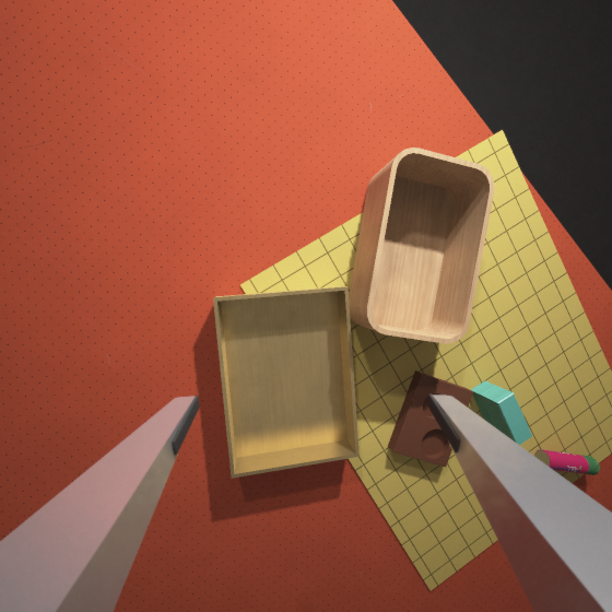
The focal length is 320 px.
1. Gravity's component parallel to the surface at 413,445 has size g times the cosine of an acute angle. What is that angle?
90°
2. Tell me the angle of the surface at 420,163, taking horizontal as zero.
90°
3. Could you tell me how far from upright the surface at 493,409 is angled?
0°
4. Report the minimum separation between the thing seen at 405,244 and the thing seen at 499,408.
9 centimeters
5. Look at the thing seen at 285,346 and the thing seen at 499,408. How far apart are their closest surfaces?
15 centimeters
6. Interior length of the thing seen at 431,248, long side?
15 centimeters
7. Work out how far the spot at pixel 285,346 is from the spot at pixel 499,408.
23 centimeters
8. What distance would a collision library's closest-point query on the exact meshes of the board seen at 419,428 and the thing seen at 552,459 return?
12 centimeters
